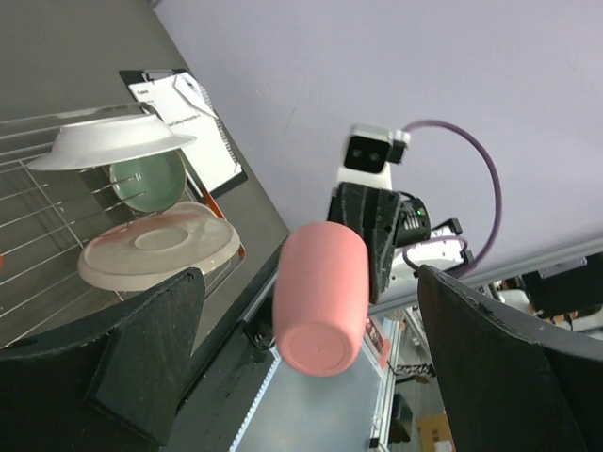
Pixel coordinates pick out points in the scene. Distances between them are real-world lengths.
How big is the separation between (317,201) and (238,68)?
398 mm

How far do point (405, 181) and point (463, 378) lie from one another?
84.6 cm

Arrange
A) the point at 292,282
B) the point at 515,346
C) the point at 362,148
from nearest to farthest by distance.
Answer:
the point at 515,346 → the point at 292,282 → the point at 362,148

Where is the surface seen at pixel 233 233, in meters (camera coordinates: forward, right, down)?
(0.506, -0.101, 0.009)

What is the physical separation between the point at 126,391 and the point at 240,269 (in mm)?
723

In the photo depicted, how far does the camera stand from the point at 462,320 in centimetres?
10.3

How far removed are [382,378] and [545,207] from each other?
2.274 ft

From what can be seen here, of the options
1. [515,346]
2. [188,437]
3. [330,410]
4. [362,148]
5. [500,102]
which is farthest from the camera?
[330,410]

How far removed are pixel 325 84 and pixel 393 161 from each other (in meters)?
0.584

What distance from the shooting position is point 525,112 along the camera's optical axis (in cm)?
78.3

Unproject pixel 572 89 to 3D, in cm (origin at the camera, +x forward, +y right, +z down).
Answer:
(74.2, 54.2, -27.9)

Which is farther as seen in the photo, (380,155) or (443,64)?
(443,64)

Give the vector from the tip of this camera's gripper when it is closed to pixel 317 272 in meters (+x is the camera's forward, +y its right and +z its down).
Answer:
(0.104, 0.007, 0.012)

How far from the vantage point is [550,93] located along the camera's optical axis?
75.6 centimetres

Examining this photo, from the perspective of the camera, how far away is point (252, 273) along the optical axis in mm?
833

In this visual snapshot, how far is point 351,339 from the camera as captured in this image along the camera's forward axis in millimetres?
228

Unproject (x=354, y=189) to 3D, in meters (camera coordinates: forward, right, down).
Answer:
(0.353, 0.046, -0.035)

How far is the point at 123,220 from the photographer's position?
23.58 inches

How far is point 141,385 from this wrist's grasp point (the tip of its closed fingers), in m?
0.073

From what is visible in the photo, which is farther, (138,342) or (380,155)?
(380,155)

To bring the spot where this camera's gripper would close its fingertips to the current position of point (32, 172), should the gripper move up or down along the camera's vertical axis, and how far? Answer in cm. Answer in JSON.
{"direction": "up", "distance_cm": 9.4}

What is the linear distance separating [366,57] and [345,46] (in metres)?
0.054

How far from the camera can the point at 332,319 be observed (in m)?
0.224

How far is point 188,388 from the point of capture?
23.39 inches

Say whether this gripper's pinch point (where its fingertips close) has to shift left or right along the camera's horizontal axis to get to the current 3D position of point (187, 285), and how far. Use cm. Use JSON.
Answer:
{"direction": "left", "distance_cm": 4.3}

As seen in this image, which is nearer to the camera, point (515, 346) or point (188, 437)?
point (515, 346)

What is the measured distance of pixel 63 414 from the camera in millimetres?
67
